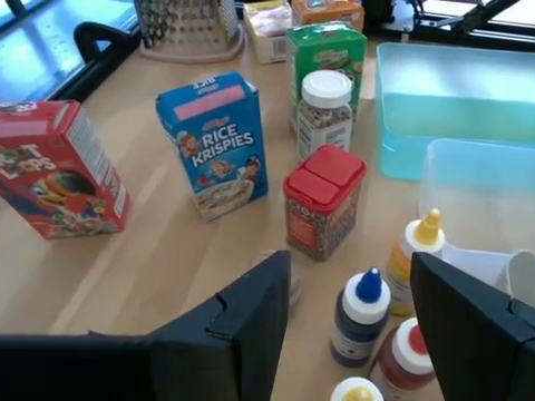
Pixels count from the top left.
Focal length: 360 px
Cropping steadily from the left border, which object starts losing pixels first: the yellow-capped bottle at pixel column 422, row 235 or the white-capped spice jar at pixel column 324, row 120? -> the white-capped spice jar
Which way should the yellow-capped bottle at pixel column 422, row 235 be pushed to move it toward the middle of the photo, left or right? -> left
